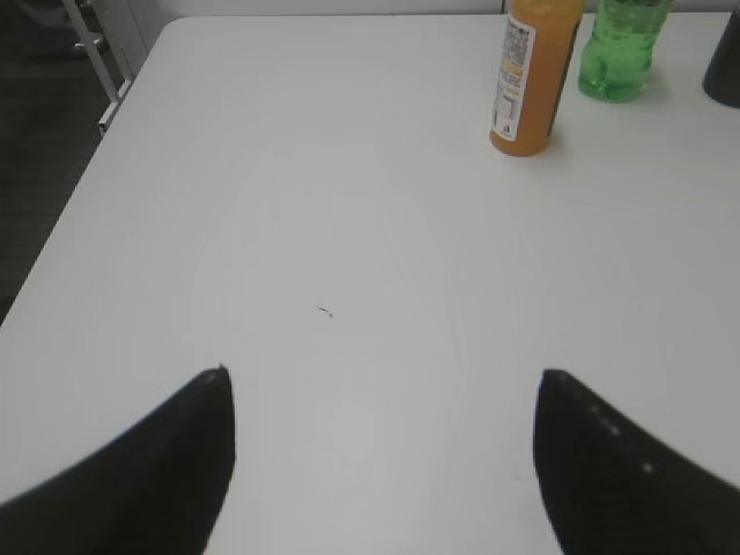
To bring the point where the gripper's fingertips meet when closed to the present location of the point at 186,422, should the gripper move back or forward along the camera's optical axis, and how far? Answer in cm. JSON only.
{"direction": "back", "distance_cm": 2.6}

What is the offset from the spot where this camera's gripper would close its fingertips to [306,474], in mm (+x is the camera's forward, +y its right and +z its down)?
(173, -37, 77)

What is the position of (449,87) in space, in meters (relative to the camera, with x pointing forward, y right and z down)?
(0.515, 0.068, -0.158)

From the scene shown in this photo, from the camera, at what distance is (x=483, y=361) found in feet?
1.089

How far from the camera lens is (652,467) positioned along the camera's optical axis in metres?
0.081

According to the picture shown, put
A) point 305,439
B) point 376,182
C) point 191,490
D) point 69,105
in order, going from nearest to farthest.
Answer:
point 191,490, point 305,439, point 376,182, point 69,105

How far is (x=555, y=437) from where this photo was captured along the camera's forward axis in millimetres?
106

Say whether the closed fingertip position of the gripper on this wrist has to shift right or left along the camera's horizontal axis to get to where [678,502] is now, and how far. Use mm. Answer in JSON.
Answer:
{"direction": "right", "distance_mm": 36}

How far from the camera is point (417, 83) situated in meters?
0.521

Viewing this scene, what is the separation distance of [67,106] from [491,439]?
1796 mm

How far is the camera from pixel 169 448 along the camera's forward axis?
3.46 inches

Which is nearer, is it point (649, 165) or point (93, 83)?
point (649, 165)

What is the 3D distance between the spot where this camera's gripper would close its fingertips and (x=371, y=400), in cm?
20.3

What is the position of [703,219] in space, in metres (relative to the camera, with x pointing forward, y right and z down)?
(0.400, 0.230, -0.030)

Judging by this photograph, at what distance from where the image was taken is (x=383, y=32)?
0.580 m

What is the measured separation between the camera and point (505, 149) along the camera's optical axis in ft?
1.479

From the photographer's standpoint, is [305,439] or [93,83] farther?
[93,83]

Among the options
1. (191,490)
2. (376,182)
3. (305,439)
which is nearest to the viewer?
(191,490)

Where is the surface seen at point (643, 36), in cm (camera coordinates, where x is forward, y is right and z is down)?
(44.7, 21.0, -17.6)

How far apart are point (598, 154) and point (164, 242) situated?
0.335m

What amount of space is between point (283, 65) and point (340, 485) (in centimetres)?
40.2

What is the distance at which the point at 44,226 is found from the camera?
4.539ft

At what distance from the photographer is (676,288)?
0.361m

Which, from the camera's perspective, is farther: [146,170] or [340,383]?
[146,170]

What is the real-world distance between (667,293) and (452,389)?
0.154 m

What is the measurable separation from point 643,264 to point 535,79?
0.476ft

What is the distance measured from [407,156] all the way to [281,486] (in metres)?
0.268
